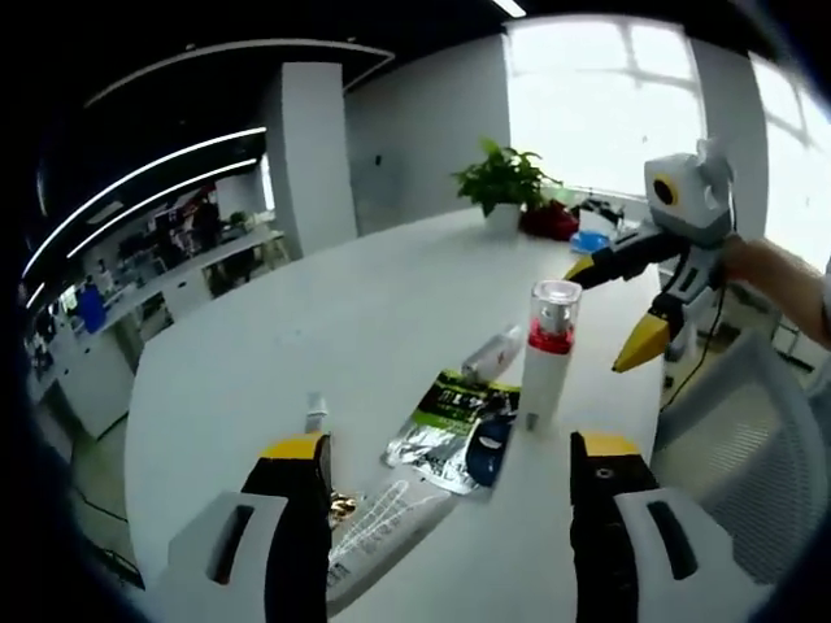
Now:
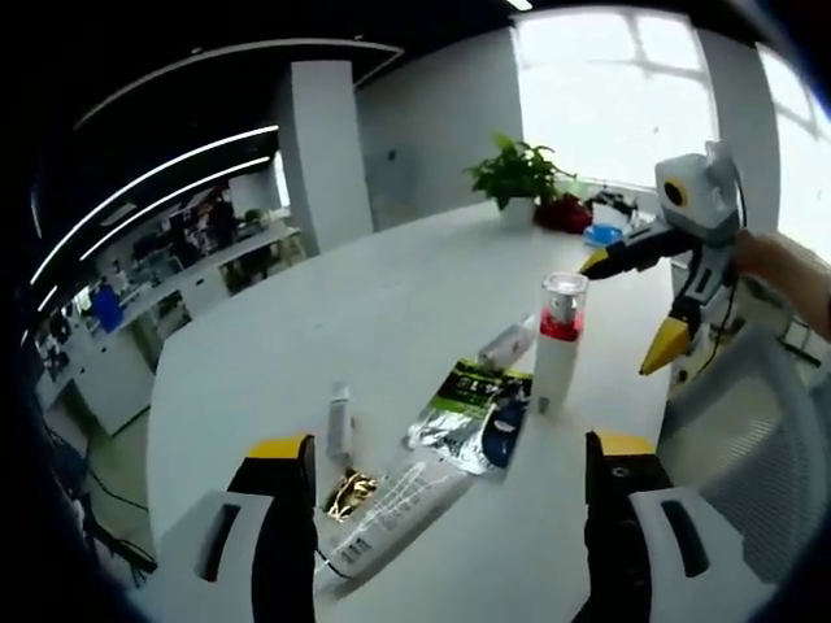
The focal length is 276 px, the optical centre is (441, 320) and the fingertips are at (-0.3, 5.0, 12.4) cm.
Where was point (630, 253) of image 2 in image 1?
[616, 260]
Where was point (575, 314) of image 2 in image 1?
[568, 326]
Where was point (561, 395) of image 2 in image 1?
[550, 410]
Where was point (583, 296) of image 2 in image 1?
[576, 306]
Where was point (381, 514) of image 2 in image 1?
[359, 538]
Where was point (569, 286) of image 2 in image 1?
[561, 295]
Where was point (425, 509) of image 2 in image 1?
[406, 532]
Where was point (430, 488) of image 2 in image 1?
[411, 510]
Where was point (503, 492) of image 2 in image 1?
[489, 512]
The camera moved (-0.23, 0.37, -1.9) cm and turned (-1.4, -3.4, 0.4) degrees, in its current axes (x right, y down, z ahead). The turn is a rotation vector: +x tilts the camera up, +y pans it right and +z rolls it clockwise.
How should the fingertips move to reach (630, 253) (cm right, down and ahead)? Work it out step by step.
Match in image 1: (616, 260)
Lens distortion: too large to triangulate
Estimated depth ≈ 22.5 cm
Right of the camera ≈ 19.0 cm
Down from the camera ≈ -6.7 cm
From the fingertips = (right, down, depth) − fingertips = (19.0, -6.7, 22.5) − (-0.3, 5.0, 12.4) = (19.3, -11.7, 10.1) cm
Between the fingers? no
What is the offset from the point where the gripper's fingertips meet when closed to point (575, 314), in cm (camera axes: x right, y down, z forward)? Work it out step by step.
Match in image 1: (568, 326)
Lens distortion: too large to triangulate
Estimated depth ≈ 21.5 cm
Right of the camera ≈ 11.4 cm
Down from the camera ≈ -0.5 cm
From the fingertips = (right, down, depth) − fingertips = (11.4, -0.5, 21.5) − (-0.3, 5.0, 12.4) = (11.7, -5.5, 9.1) cm
Between the fingers? no
